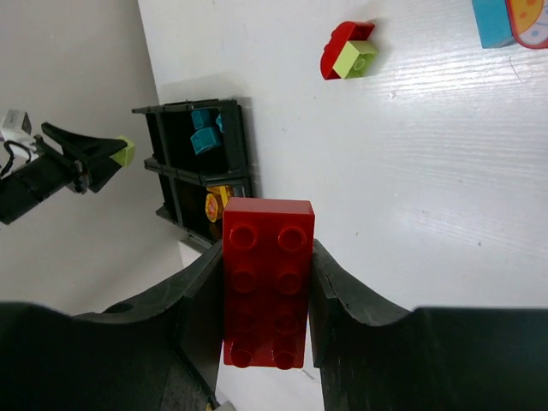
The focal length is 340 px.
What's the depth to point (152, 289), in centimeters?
Roughly 9 cm.
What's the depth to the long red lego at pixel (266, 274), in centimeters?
Roughly 12 cm.
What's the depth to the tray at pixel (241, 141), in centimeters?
Roughly 53 cm.
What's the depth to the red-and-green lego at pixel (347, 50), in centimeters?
Roughly 33 cm.
